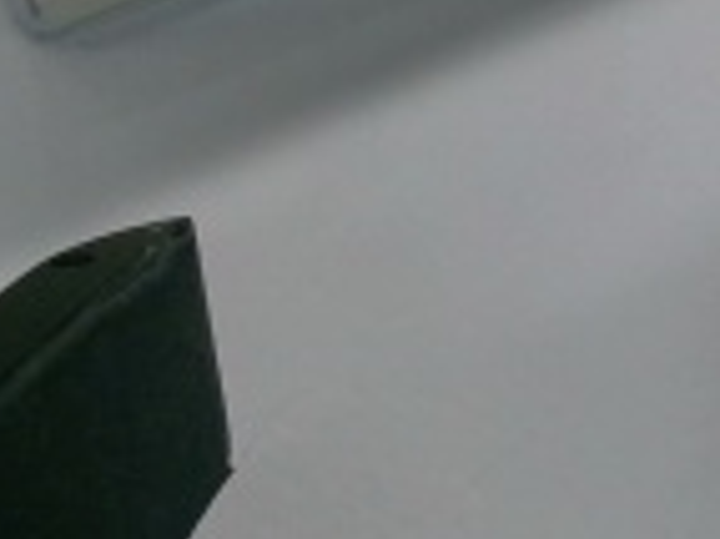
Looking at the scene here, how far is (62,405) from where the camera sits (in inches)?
3.27

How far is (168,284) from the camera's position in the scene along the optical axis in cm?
9.6

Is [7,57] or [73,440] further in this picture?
[7,57]

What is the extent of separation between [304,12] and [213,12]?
1.9cm

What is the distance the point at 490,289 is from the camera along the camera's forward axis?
21.0 centimetres

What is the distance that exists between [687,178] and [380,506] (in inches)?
3.53

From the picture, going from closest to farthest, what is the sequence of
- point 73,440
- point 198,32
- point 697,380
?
1. point 73,440
2. point 697,380
3. point 198,32

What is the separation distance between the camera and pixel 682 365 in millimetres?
198

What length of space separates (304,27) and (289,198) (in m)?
0.042

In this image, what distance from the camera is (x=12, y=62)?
247 mm

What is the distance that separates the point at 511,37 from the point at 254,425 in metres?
0.099

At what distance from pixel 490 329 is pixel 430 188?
33 mm

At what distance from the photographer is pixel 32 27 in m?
0.245

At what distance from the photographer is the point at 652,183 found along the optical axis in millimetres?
217

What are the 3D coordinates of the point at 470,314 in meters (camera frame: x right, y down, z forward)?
(0.022, 0.009, 0.208)

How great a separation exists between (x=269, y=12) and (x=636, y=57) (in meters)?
0.080

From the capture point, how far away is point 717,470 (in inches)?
7.39

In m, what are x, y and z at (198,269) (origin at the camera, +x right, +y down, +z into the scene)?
(-0.013, 0.000, 0.101)

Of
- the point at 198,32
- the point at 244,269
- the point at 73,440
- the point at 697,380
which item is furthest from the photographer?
the point at 198,32

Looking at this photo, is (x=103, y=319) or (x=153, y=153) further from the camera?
(x=153, y=153)

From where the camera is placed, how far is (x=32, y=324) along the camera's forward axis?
0.087m

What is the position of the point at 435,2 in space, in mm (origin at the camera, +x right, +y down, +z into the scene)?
(17, -58, 243)

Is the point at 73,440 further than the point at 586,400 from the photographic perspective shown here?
No
